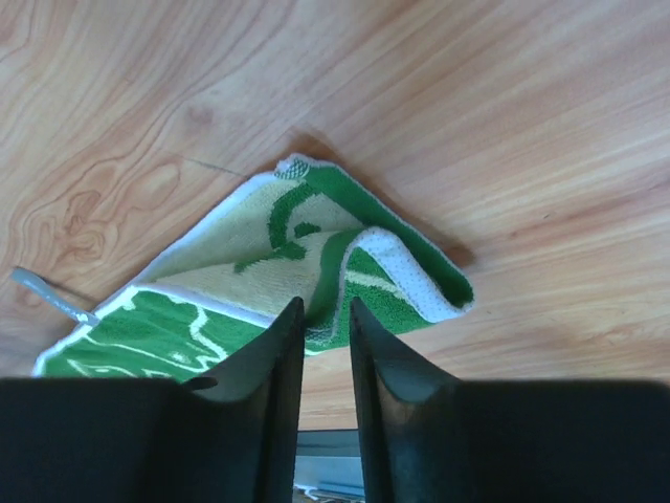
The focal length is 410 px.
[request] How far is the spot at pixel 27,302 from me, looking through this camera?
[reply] About 12.5 in
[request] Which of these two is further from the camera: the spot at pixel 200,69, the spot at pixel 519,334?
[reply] The spot at pixel 519,334
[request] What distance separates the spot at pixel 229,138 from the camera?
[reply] About 5.8 in
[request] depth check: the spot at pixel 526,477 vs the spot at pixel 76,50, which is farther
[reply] The spot at pixel 76,50
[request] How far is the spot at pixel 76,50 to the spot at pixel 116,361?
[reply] About 12.8 in
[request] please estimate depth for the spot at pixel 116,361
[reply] About 14.9 in
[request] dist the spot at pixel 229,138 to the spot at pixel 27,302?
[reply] About 11.0 in
